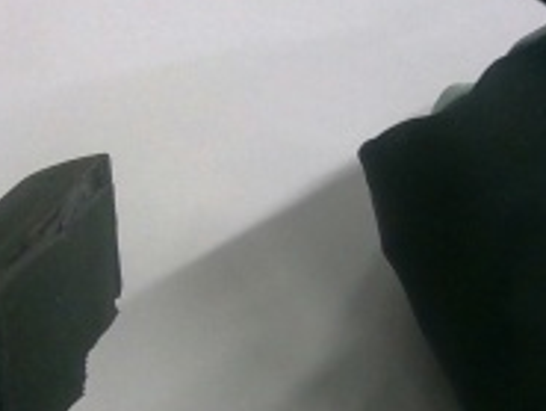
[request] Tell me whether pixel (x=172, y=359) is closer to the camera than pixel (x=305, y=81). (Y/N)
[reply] Y.
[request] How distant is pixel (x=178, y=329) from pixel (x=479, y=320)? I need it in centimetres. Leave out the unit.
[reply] 8.9
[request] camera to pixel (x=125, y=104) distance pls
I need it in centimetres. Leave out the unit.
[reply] 24.5
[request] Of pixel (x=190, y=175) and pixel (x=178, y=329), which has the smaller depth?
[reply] pixel (x=178, y=329)
